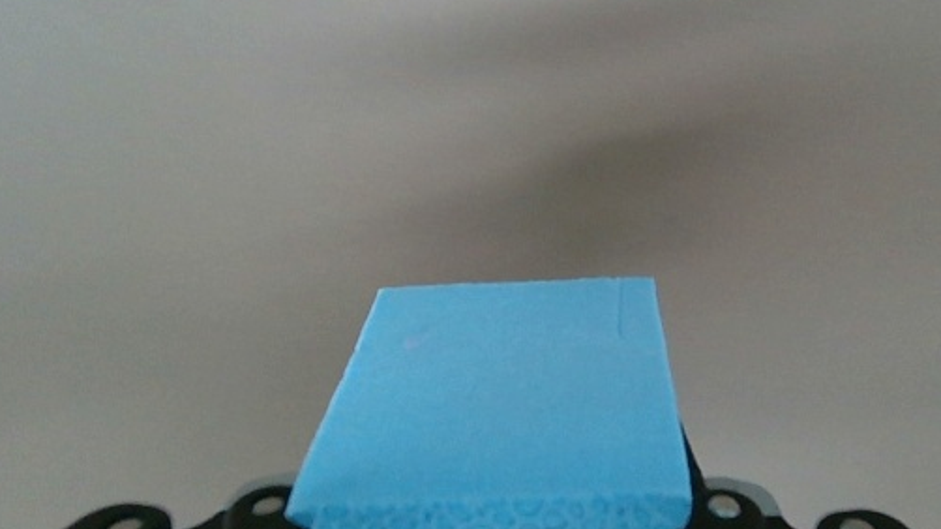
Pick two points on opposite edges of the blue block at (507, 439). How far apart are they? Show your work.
True span ≈ 6.6 cm
Edge pixels: (313, 439), (681, 439)
Apparent span = 681 − 313 = 368 px
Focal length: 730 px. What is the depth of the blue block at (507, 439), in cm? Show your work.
Distance = focal length × true span ÷ apparent span = 730 × 6.6 ÷ 368 = 13.1 cm
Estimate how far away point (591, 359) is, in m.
0.147
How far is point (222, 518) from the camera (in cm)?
11.1
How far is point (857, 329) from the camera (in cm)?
41.5
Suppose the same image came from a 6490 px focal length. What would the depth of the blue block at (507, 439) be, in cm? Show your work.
Distance = focal length × true span ÷ apparent span = 6490 × 6.6 ÷ 368 = 116.4 cm
